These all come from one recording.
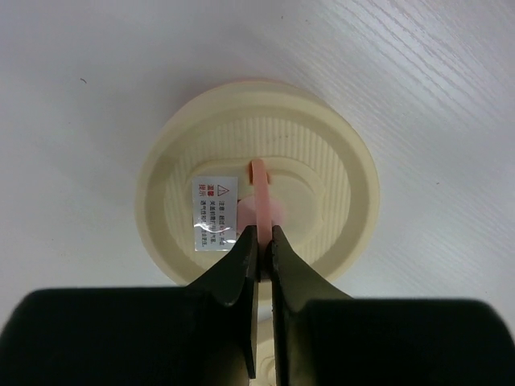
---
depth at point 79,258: 0.232 meters
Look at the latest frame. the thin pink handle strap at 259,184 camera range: 0.138 meters
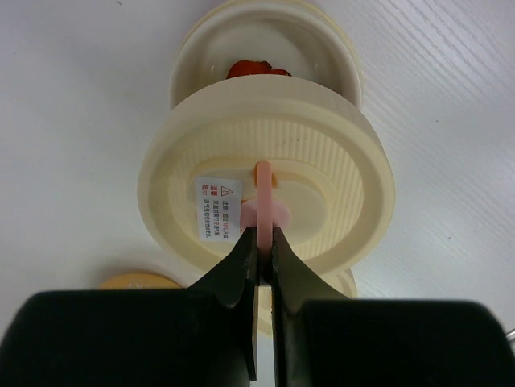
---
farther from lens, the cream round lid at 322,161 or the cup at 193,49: the cup
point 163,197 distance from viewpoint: 0.146 meters
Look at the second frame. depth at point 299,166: 0.135 meters
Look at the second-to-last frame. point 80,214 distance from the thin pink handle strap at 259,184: 0.148 meters
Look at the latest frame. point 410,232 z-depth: 0.280 meters
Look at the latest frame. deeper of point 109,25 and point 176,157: point 109,25
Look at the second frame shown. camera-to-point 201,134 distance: 0.126 meters
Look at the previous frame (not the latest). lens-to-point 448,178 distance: 0.210 meters
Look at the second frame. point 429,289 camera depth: 0.314 meters
